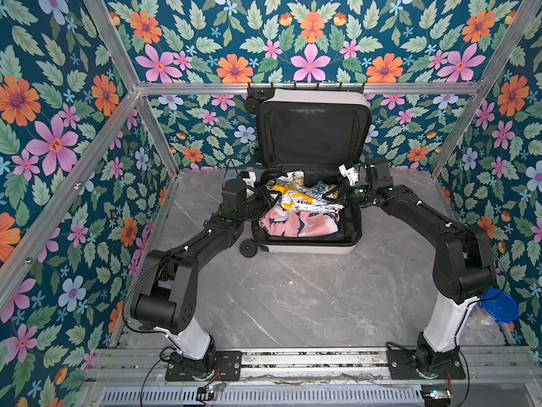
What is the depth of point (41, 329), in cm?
62.0
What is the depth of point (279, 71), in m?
0.91
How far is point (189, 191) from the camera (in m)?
1.17
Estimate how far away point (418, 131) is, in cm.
110.3
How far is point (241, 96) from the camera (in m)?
0.98
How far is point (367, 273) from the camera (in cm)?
92.2
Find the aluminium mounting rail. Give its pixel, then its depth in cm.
(106, 368), 76.3 cm
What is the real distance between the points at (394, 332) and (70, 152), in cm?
102.1
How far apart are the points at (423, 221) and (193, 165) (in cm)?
100.3
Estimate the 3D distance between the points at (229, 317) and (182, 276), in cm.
43.6
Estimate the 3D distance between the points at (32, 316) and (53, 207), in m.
0.24
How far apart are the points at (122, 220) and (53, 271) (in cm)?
27.6
